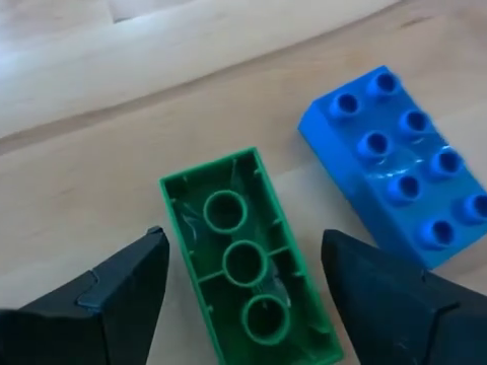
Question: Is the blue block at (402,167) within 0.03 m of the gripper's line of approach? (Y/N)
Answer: N

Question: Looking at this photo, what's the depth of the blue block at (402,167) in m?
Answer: Roughly 0.102 m.

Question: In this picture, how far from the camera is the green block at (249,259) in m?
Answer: The camera is 0.098 m from the green block at (249,259).

